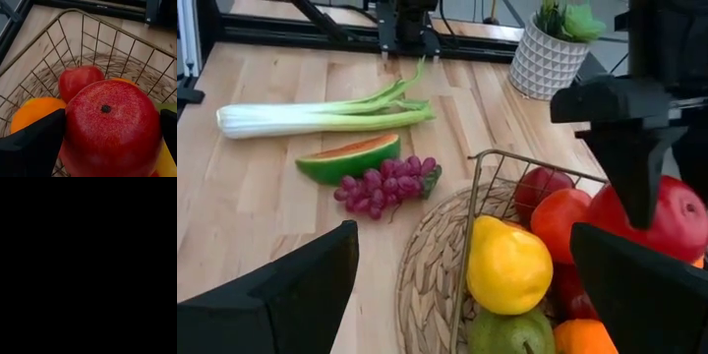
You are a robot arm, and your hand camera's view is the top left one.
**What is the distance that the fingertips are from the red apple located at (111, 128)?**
roughly 0.9 in

